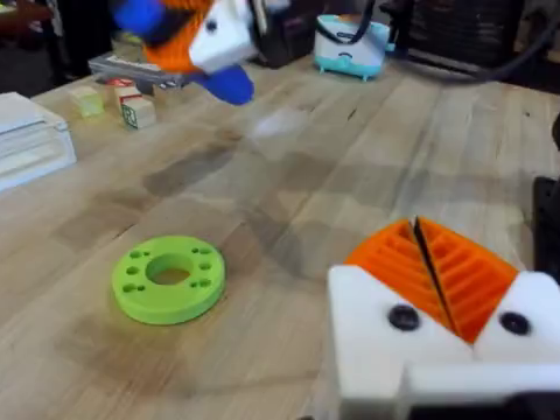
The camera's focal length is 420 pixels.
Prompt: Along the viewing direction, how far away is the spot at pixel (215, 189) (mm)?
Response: approximately 491 millimetres

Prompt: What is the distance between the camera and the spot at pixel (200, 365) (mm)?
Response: approximately 313 millimetres

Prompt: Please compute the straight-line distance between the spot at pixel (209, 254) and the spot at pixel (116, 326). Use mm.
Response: approximately 91 millimetres

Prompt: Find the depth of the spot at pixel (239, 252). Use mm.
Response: approximately 410 millimetres

